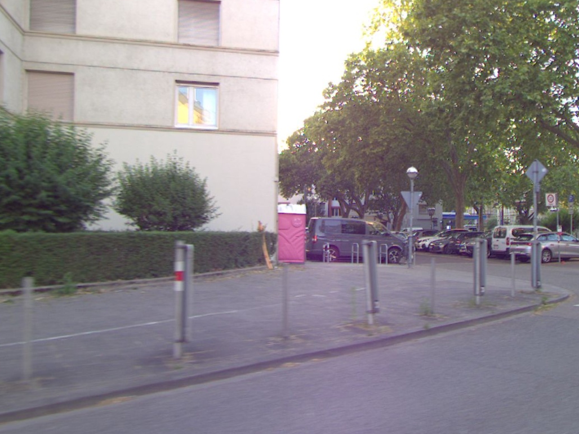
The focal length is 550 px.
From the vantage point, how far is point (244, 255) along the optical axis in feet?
53.4

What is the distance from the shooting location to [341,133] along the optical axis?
48295 millimetres

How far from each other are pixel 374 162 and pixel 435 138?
1058 cm

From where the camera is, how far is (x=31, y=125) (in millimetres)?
12783

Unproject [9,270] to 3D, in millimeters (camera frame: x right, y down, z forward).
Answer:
(-4917, 907, 10181)

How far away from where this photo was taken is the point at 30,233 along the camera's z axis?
33.9 ft

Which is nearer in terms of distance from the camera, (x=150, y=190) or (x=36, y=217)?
(x=36, y=217)

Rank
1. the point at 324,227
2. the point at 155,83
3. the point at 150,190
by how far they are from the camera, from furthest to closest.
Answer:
the point at 324,227
the point at 155,83
the point at 150,190

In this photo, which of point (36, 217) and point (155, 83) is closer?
point (36, 217)

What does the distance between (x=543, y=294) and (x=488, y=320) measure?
3004 mm

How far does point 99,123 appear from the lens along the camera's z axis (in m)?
20.4

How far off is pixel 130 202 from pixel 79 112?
721cm

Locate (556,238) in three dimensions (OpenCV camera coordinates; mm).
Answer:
(12577, 1006, 25352)

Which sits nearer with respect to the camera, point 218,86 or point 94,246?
point 94,246

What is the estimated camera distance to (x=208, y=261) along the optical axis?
14244mm

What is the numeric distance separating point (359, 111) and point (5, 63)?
111ft

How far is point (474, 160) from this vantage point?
4259cm

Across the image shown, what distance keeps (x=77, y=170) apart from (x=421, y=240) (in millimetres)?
30091

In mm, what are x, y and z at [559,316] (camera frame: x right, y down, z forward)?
(4330, 1536, 8604)

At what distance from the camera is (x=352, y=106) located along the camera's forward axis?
3956 centimetres

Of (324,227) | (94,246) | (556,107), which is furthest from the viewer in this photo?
(556,107)

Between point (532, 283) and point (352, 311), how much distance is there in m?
6.09

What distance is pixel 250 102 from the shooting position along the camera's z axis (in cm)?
2123
